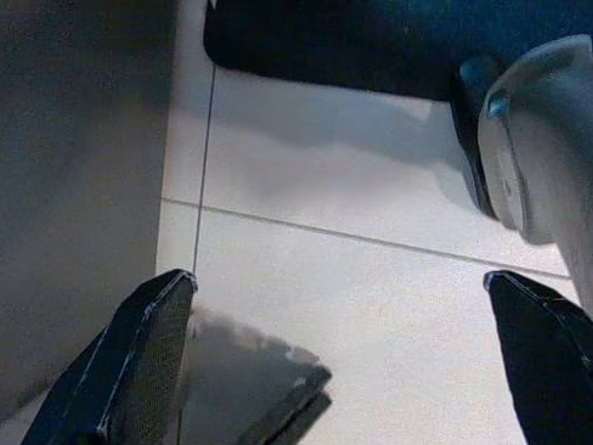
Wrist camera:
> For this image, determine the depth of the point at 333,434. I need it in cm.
69.7
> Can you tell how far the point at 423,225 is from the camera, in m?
0.603
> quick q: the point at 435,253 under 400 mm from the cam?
No.
